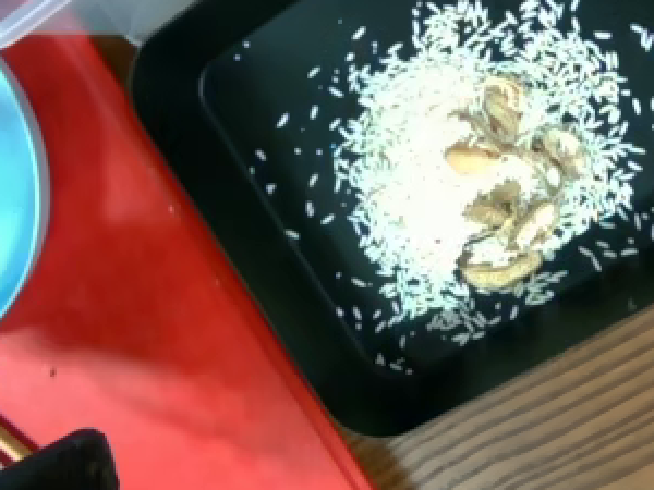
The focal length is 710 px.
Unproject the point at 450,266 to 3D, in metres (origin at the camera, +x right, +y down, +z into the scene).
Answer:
(0.054, 0.010, 0.304)

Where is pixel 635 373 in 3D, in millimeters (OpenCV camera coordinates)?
(135, 57, 295)

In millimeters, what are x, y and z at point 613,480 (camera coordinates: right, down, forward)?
(130, 107, 308)

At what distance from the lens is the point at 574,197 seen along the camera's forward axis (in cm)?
28.2

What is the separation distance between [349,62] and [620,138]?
11.7 cm

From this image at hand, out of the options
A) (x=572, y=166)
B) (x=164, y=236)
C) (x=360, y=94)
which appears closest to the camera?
(x=572, y=166)

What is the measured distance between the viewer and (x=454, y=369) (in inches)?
12.26

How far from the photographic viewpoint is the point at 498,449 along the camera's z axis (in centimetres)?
32.1

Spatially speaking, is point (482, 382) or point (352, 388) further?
point (352, 388)

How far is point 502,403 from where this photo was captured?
31.5 cm

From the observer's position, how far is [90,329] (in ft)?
1.193

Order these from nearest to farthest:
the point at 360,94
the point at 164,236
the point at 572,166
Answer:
the point at 572,166 → the point at 360,94 → the point at 164,236

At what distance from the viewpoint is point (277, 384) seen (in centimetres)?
34.2

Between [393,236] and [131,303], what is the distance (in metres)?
0.131

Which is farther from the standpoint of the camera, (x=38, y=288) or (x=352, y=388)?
(x=38, y=288)

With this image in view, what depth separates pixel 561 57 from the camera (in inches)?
10.70

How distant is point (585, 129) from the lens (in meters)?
0.275

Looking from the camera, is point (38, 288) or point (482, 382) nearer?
point (482, 382)

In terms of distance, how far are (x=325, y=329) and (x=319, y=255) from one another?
0.033 m

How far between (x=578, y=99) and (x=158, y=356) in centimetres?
22.7

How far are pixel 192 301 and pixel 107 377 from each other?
0.199 feet

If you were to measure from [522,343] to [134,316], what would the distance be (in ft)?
0.597

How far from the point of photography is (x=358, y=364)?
324mm
